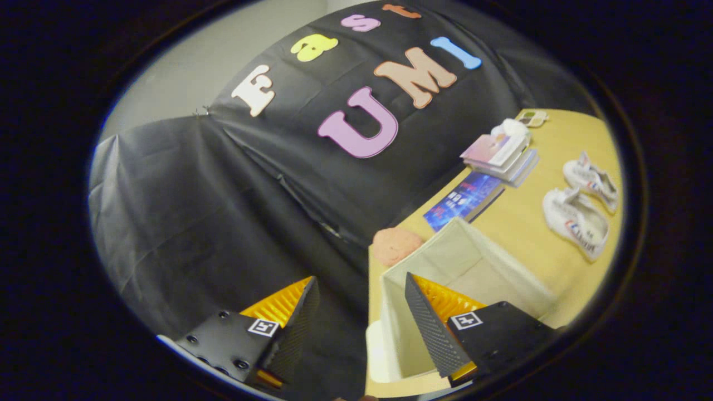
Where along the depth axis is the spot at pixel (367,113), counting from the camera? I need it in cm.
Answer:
Approximately 72.2 cm.
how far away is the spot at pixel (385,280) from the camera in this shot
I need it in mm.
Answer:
Approximately 330 mm.
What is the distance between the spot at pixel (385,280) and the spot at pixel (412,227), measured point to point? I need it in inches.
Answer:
Approximately 16.4 in.
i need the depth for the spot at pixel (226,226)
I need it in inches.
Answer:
Approximately 21.8 in.
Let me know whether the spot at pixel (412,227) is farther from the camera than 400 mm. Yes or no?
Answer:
Yes.
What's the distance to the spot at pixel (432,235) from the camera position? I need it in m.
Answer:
Approximately 0.561 m.
